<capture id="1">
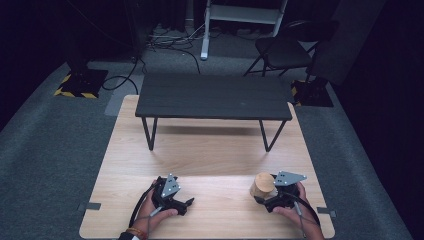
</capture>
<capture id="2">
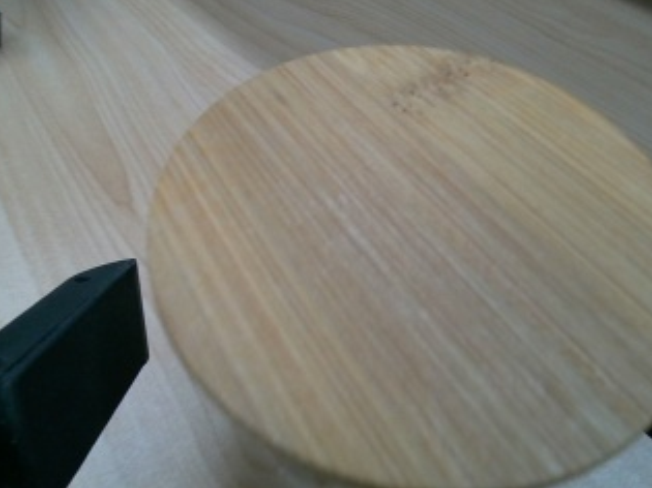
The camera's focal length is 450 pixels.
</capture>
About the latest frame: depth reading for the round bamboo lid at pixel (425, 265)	3 inches.
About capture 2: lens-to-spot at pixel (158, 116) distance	8 inches.
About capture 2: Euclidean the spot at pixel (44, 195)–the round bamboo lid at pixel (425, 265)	7 inches.
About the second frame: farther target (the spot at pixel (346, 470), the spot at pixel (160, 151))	The spot at pixel (160, 151).
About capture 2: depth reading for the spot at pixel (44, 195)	7 inches.
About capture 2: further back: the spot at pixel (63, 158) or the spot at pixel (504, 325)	The spot at pixel (63, 158).
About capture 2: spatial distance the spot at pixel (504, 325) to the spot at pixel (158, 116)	7 inches.
